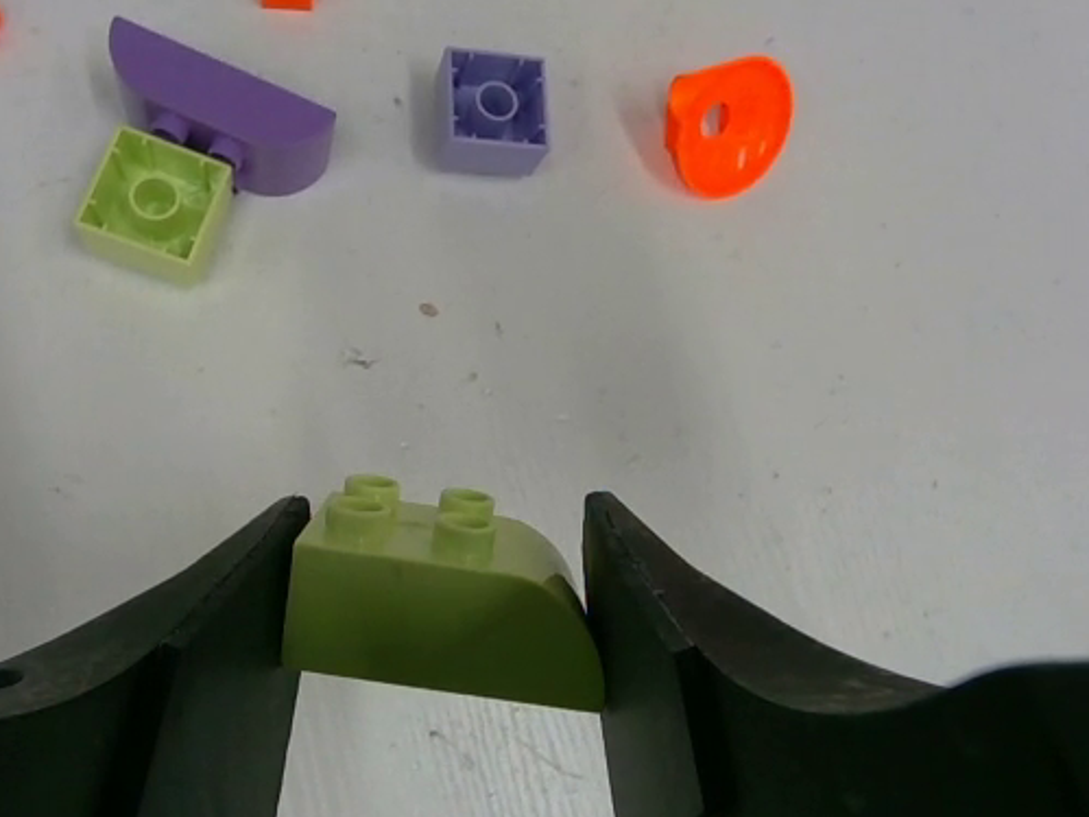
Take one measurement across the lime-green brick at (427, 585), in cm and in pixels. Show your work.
Real span ≈ 4.1 cm
Edge pixels: (291, 566), (580, 608)
Span in pixels = √((580 − 291)² + (608 − 566)²) = 292 px
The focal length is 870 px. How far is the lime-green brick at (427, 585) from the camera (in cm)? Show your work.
Depth = focal length × real span / span in pixels = 870 × 4.1 / 292 = 12.2 cm
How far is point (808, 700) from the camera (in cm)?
6.1
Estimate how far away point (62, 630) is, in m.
0.222
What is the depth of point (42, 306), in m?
0.237
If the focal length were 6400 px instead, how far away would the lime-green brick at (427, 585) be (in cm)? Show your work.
Depth = focal length × real span / span in pixels = 6400 × 4.1 / 292 = 89.9 cm
